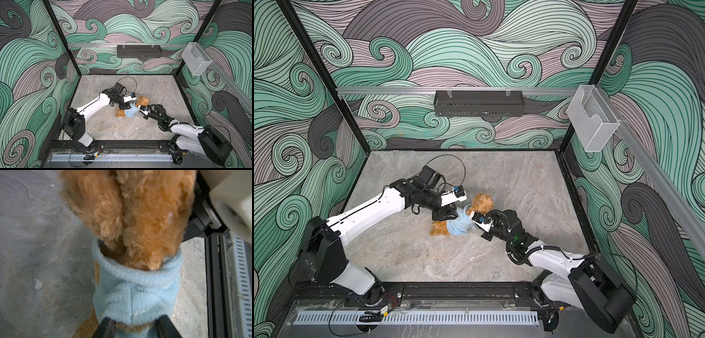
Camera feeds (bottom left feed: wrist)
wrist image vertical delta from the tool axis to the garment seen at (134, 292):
up 2.8 cm
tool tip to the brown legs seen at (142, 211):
7.9 cm
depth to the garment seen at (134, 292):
7.7 cm
